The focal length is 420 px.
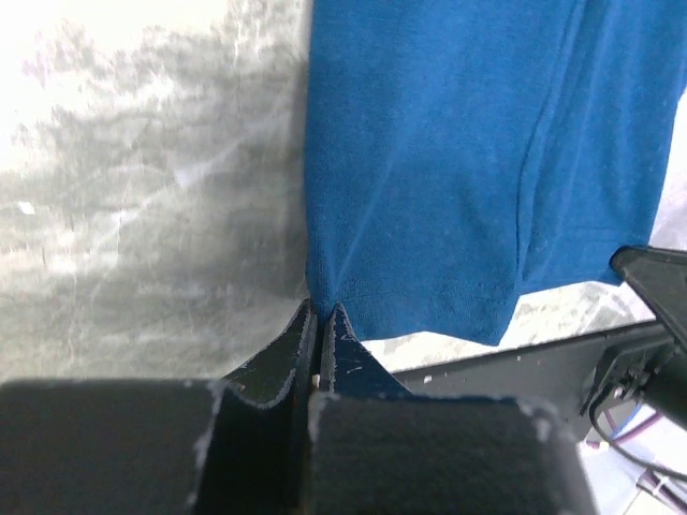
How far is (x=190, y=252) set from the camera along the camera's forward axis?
13.4 cm

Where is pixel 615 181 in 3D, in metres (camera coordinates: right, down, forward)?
(0.137, -0.039, 0.208)

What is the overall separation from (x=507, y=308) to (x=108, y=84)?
6.82 inches

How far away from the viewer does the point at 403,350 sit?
0.211m

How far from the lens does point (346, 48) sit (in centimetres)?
12.6

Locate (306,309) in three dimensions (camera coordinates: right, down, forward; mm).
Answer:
(-11, 15, 130)

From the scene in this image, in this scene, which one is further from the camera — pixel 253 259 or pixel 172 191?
pixel 253 259

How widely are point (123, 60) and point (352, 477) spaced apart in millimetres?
113

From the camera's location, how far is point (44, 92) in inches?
3.89

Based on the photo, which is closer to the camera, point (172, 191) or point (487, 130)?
point (172, 191)

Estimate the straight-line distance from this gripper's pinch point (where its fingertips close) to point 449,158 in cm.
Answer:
7.2

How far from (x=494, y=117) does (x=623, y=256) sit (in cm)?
13.1

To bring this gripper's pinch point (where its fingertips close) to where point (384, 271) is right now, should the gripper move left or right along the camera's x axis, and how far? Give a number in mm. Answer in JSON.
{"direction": "right", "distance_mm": 22}

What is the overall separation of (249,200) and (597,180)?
0.564 ft

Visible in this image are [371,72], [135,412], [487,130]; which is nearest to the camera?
[135,412]

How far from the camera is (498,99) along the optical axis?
0.514 feet

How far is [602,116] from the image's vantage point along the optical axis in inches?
7.55

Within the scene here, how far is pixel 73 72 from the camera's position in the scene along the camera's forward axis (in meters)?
0.100

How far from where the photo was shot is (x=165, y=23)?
4.11 inches

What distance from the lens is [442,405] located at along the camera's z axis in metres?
0.032

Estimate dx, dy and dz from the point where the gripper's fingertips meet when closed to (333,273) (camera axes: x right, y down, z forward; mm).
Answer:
(3, -13, 0)

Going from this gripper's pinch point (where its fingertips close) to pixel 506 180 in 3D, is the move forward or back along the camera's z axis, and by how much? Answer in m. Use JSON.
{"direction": "forward", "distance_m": 0.022}

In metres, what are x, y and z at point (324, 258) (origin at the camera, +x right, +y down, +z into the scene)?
(-0.006, -0.001, 0.147)

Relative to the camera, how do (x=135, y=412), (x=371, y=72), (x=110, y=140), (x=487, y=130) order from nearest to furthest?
1. (x=135, y=412)
2. (x=110, y=140)
3. (x=371, y=72)
4. (x=487, y=130)

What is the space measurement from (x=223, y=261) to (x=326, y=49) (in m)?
0.074

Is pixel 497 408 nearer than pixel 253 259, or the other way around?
pixel 497 408
